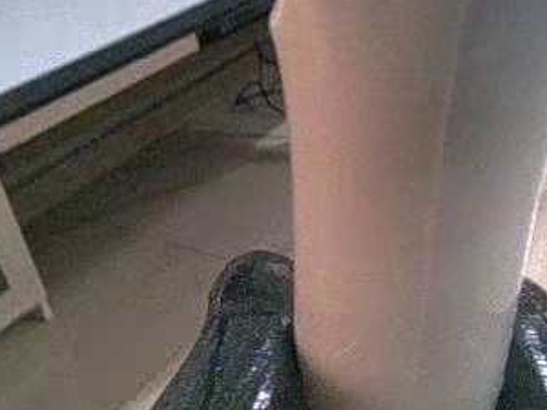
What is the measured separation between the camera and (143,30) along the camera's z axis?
0.554 meters

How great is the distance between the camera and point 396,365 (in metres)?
0.064

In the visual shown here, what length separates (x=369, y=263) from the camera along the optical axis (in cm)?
6.0

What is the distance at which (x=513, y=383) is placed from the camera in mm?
74

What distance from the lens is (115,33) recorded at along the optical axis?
21.70 inches

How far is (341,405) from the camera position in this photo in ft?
0.226

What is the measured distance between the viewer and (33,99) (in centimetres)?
50.2

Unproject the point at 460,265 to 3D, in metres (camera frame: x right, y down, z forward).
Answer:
(0.015, 0.005, 0.059)

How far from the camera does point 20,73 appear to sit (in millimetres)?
504

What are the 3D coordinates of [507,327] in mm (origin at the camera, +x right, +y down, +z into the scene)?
(22, 11, 68)

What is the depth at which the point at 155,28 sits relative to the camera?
0.562m

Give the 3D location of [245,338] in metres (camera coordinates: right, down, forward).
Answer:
(-0.003, 0.013, 0.074)
